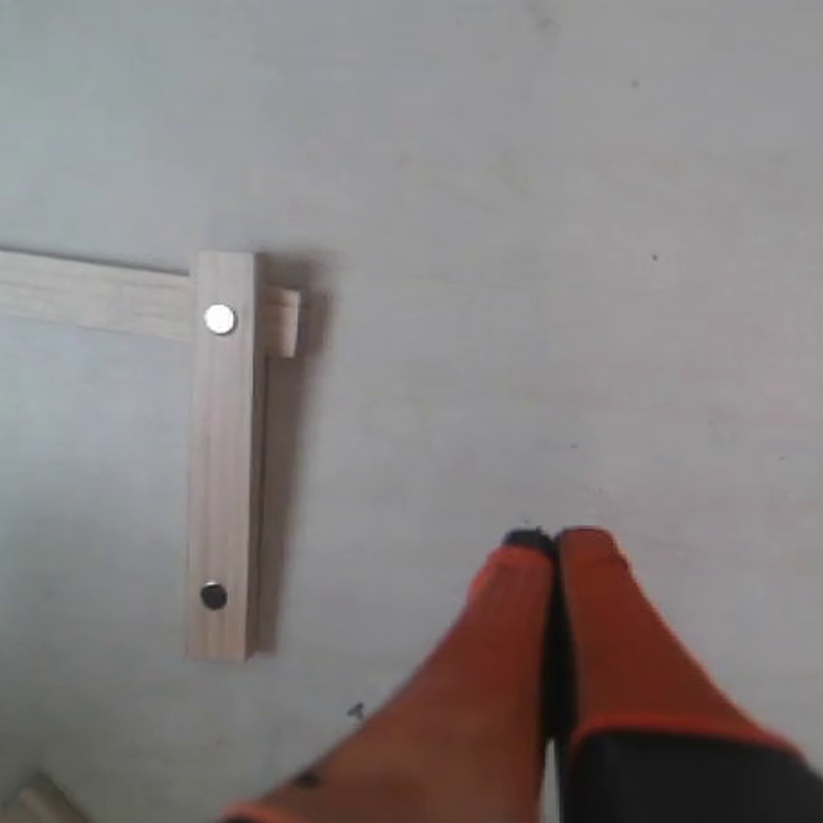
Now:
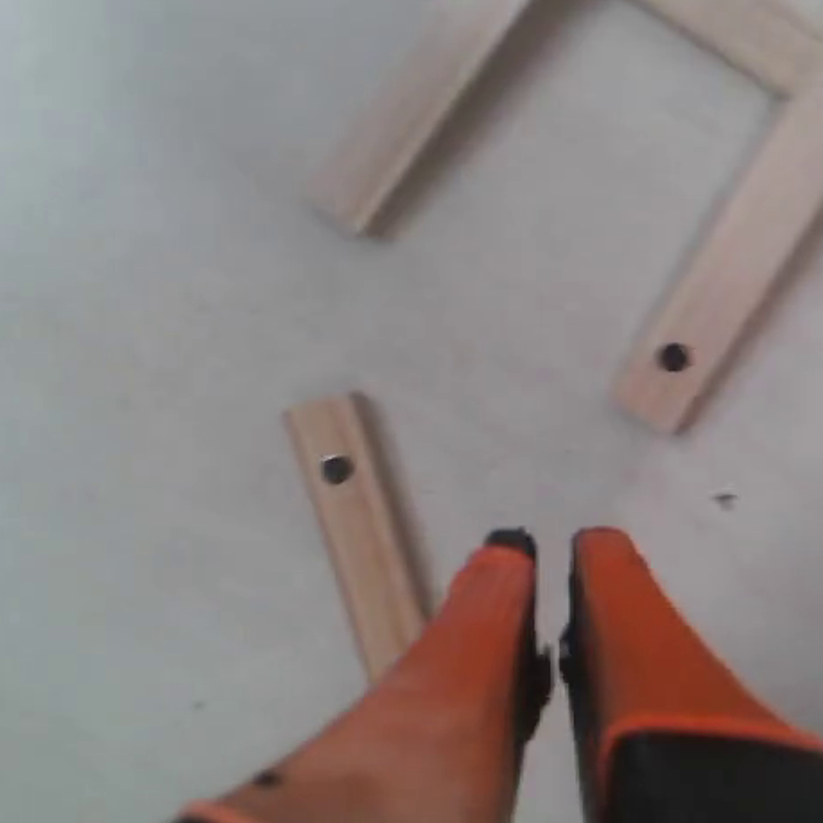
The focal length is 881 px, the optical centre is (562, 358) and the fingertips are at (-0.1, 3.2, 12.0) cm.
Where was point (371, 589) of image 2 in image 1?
out of view
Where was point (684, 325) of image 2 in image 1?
[206, 565]
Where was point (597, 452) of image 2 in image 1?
[211, 703]
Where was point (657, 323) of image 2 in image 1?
[186, 577]
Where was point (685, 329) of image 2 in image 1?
[208, 568]
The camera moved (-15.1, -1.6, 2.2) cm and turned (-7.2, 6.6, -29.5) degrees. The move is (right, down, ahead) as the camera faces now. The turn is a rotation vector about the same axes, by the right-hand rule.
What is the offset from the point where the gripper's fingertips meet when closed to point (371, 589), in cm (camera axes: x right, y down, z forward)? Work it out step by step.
In image 1: out of view, so can't triangulate
Depth ≈ 21.7 cm
Right of the camera = (x - centre x) × depth / focal length = (371 - 562) × 21.7 / 881 = -4.7 cm
Down from the camera = (y - centre y) × depth / focal length = (589 - 358) × 21.7 / 881 = 5.7 cm
Offset = (right, down, depth) - fingertips = (-4.7, 5.7, 21.7) - (-0.1, 3.2, 12.0) = (-4.6, 2.5, 9.7) cm
Between the fingers? no
